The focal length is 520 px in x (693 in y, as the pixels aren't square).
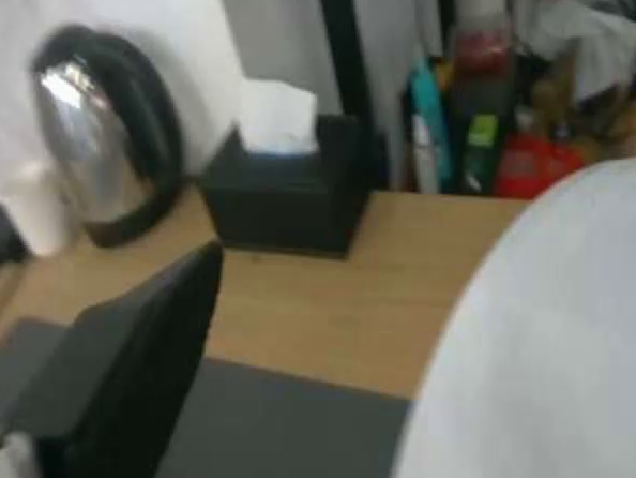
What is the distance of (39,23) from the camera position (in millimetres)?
912

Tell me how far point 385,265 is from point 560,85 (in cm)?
139.6

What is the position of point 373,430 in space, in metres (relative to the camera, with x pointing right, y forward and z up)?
(0.057, 0.523, -0.143)

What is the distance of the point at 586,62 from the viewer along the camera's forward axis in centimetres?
180.4

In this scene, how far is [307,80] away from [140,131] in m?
0.264

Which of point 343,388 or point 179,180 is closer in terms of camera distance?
point 343,388

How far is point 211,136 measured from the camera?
2.841 ft

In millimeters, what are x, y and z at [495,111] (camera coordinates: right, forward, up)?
(398, 1119, 213)

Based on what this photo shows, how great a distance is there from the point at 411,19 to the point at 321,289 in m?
0.664

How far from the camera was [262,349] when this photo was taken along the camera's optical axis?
63.3cm

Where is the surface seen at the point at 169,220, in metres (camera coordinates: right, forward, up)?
(-0.232, 0.861, 0.023)

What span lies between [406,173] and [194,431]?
0.631 m

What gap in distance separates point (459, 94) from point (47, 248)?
849mm

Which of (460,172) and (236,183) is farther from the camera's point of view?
(460,172)

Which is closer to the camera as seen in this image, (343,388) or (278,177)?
(343,388)

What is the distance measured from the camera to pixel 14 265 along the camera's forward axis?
90.3cm

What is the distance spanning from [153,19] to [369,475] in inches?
22.80

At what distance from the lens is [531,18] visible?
186.7cm

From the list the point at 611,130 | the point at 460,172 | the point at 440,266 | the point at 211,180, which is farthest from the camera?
the point at 611,130

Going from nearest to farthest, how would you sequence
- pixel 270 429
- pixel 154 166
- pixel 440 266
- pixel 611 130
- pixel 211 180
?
pixel 270 429
pixel 440 266
pixel 211 180
pixel 154 166
pixel 611 130

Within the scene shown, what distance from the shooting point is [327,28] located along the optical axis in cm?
78.8

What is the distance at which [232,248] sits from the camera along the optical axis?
0.757m

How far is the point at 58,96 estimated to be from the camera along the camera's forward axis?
0.750 meters
